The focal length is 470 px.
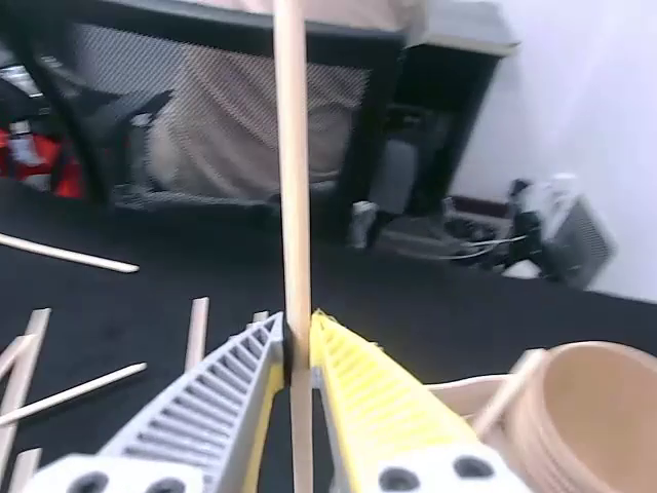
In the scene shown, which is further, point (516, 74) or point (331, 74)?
point (516, 74)

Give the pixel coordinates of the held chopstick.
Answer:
(293, 204)

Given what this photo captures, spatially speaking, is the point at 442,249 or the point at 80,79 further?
the point at 442,249

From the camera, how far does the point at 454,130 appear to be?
1.421 metres

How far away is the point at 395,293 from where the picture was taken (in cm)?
50.6

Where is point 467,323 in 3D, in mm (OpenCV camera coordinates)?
(156, 86, 488)

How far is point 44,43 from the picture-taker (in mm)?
500

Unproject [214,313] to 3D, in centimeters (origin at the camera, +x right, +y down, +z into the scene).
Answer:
(-9.9, 7.0, 44.8)

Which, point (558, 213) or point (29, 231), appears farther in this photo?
point (558, 213)

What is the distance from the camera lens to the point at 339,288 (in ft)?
1.635

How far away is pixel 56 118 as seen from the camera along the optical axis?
1.914 feet

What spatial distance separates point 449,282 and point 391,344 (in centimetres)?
12.4

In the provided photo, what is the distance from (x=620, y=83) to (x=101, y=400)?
1296mm

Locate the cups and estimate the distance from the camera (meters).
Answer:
(585,421), 0.233 meters

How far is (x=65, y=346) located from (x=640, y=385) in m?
0.409

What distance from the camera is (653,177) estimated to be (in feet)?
3.438

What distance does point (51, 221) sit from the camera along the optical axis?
52.0cm

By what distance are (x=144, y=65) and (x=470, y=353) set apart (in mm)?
453

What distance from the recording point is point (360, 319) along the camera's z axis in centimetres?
46.9
